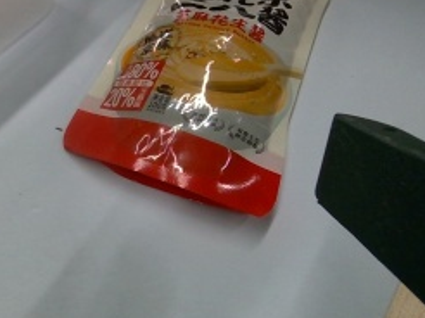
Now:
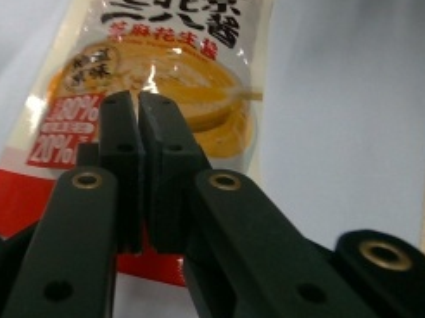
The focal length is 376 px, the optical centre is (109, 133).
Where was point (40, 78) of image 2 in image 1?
[118, 49]
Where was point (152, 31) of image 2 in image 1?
[210, 17]
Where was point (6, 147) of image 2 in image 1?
[87, 95]
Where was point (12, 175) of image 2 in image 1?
[89, 114]
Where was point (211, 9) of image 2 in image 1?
[265, 3]
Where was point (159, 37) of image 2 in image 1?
[215, 22]
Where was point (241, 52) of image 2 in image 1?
[286, 38]
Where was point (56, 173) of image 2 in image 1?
[121, 114]
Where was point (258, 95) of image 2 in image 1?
[297, 74]
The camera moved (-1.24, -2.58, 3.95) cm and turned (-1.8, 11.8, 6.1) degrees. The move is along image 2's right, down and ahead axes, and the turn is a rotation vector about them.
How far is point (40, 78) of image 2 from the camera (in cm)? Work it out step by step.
Match in image 1: (118, 49)
Lens distortion: small
Corrected for the turn = (118, 49) rotated by (1.8, -11.8, -6.1) degrees = (30, 38)
Shift in y = 38 − 78 = -40 px
Pixels from centre = 38 − 133 = -95 px
Depth = (focal length × move down − pixels from centre × move ahead) ÷ shift = (376 × (-2.58) − (-95) × 3.95) ÷ (-40) = (-970.08 − (-375.25)) ÷ (-40) = -594.83 ÷ (-40) = 14.9 cm
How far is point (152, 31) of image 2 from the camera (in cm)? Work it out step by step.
Match in image 1: (210, 17)
Lens distortion: small
Corrected for the turn = (210, 17) rotated by (1.8, -11.8, -6.1) degrees = (118, 2)
Shift in x = 118 − 152 = -34 px
Pixels from centre = 118 − 109 = 9 px
Depth = (focal length × move right − pixels from centre × move ahead) ÷ shift = (376 × (-1.24) − 9 × 3.95) ÷ (-34) = (-466.24 − 35.55) ÷ (-34) = -501.79 ÷ (-34) = 14.8 cm
